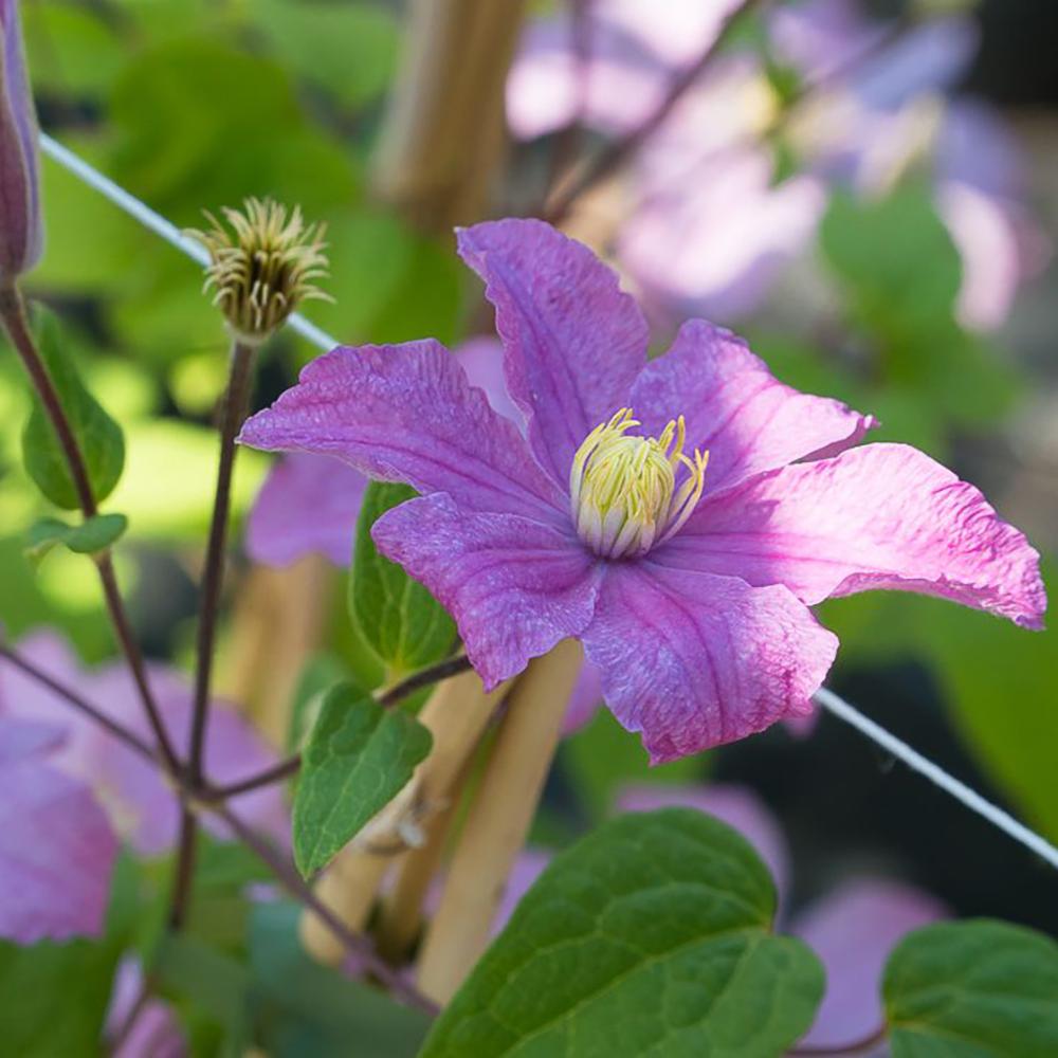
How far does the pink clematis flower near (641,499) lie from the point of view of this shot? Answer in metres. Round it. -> 0.30 m, roughly.
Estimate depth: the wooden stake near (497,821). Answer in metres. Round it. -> The depth is 0.34 m.
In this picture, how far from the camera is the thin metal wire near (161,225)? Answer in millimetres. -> Roughly 335 mm from the viewpoint.
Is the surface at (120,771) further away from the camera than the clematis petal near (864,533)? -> Yes
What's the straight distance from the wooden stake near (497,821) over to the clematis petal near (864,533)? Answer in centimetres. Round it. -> Close to 8 cm.
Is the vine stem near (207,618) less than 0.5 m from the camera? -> Yes
